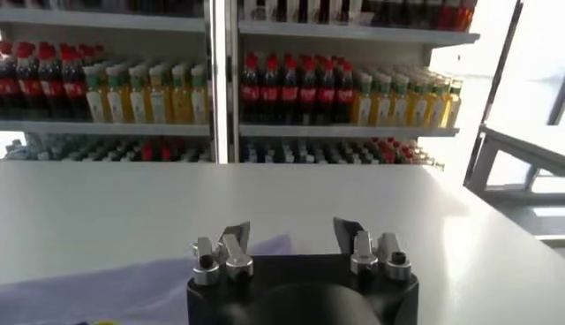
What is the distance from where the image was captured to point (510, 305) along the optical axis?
30.1cm

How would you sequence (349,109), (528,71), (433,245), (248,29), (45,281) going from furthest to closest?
(528,71) > (349,109) > (248,29) > (433,245) > (45,281)

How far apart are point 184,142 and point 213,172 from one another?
818 mm

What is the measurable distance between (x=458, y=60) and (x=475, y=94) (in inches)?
28.35

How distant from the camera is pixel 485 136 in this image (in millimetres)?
1027

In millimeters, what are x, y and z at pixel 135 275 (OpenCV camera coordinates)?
(-162, 117, 312)

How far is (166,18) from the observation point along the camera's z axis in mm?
961

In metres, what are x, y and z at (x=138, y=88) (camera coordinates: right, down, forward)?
(-0.531, -0.278, 1.047)

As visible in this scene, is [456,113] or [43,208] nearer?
[43,208]

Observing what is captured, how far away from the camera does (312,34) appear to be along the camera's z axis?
3.404 feet

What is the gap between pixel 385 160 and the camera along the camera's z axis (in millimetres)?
1214

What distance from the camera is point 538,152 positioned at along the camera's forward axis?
0.819 metres

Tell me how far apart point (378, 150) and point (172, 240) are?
3.569 feet

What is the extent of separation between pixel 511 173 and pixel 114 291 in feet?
8.711

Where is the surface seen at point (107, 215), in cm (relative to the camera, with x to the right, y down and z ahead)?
(-25.4, 6.9, 41.3)

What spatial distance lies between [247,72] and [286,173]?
2.029 ft

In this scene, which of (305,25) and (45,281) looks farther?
(305,25)

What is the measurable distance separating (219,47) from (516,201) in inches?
97.18

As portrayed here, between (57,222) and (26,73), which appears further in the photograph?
(26,73)

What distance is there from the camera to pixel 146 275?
31.2 cm

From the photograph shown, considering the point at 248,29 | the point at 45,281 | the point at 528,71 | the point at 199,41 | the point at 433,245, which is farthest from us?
the point at 528,71

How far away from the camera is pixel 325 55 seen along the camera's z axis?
137.4cm

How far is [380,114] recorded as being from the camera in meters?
1.145
